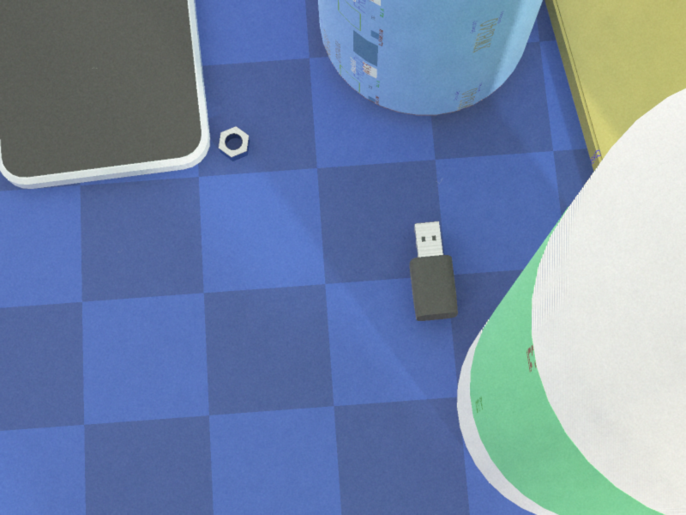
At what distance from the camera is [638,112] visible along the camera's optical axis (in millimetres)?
362

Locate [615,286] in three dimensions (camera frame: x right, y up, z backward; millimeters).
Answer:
(40, -4, -158)

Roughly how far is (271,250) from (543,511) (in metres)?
0.123

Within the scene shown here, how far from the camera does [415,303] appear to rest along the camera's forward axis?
349mm

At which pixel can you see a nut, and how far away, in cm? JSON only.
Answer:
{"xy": [230, 136], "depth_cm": 36.9}

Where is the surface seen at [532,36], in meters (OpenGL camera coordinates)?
(0.068, 0.079, -0.380)

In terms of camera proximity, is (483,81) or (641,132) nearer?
(641,132)

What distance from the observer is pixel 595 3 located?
1.219ft

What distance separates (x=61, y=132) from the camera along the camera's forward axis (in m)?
0.364

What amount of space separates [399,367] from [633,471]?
0.179m

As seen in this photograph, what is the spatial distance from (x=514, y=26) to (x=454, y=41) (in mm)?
21

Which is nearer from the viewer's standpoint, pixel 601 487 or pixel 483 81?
pixel 601 487

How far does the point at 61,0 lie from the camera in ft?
1.233

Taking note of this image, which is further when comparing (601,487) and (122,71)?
(122,71)

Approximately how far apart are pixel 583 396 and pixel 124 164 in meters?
0.225

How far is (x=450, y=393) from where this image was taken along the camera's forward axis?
351mm

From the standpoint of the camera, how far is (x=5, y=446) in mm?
348

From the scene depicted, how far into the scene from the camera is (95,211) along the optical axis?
1.202ft
